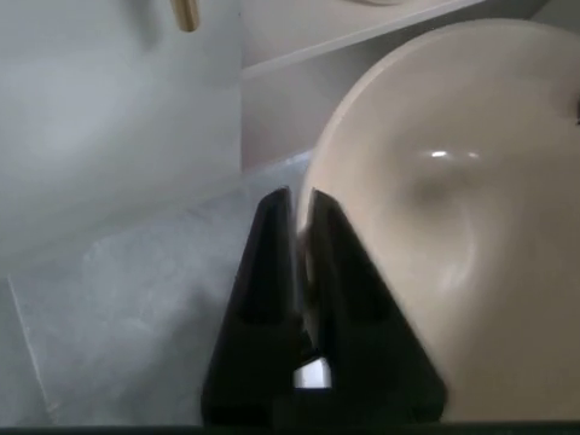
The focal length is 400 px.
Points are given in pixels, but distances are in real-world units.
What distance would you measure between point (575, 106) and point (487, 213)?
4.7cm

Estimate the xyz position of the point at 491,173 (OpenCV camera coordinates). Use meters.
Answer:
(0.080, -0.018, 0.160)

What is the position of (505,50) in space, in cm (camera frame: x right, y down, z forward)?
(6.9, -5.4, 12.9)

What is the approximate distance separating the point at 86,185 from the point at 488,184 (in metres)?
0.346

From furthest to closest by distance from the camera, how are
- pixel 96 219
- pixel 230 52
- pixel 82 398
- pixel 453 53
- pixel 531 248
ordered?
pixel 82 398, pixel 96 219, pixel 230 52, pixel 531 248, pixel 453 53

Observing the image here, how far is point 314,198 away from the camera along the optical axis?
107mm

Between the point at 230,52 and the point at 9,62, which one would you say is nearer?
the point at 9,62

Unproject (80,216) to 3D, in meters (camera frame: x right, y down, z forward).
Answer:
(-0.249, -0.001, 0.451)

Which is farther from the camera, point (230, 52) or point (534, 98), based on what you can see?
point (230, 52)

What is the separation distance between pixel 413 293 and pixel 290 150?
0.495 meters

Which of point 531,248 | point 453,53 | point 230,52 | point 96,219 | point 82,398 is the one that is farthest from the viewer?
point 82,398

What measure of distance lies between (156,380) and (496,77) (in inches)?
26.60

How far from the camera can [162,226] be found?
684 millimetres

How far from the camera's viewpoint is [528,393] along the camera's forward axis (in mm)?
142

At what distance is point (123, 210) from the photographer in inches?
19.89

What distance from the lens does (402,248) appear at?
0.162m

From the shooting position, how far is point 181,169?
44.4cm

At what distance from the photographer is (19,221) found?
385 millimetres

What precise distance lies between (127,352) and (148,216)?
0.247 metres

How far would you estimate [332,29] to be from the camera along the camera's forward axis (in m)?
0.367

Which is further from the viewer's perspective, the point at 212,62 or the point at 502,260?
the point at 212,62

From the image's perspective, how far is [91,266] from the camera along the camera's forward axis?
652 millimetres
